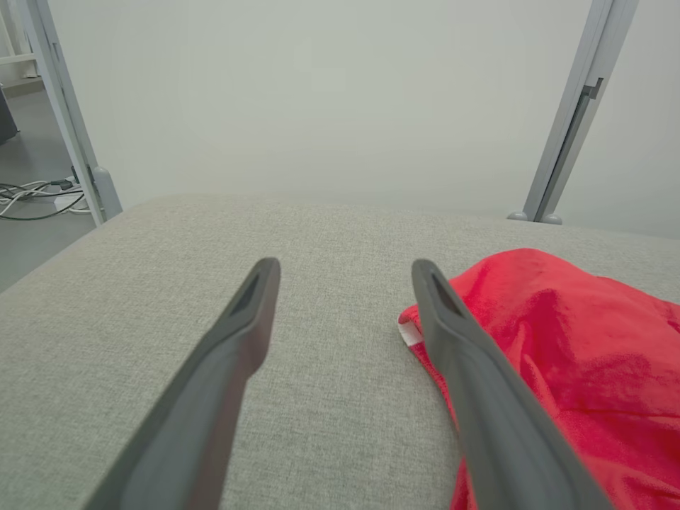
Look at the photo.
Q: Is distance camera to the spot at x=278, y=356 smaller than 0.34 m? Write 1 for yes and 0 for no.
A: 1
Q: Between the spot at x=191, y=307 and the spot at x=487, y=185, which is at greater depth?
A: In terms of distance to the camera, between the spot at x=191, y=307 and the spot at x=487, y=185 the larger belongs to the spot at x=487, y=185.
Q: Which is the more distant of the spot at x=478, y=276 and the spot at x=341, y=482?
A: In this photo, of the spot at x=478, y=276 and the spot at x=341, y=482, the more distant one is the spot at x=478, y=276.
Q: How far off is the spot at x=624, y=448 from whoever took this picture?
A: In this image, the depth of the spot at x=624, y=448 is roughly 0.177 m.
